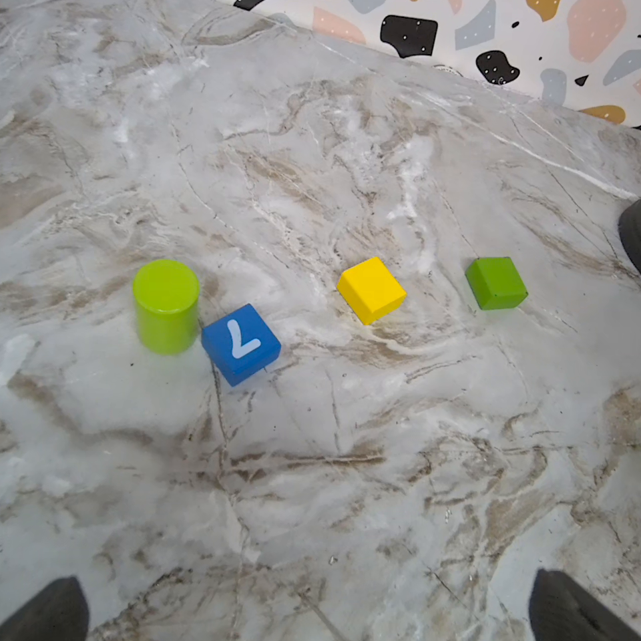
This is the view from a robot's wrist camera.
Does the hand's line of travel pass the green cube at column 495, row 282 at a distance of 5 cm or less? Nope
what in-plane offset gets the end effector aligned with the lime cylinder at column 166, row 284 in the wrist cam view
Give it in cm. 6.5 to the left / 1.9 up
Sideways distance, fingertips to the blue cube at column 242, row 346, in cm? 3.3 to the left
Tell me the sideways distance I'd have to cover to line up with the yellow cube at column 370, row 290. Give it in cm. 3.7 to the right
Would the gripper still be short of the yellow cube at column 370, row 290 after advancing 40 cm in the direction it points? Nope
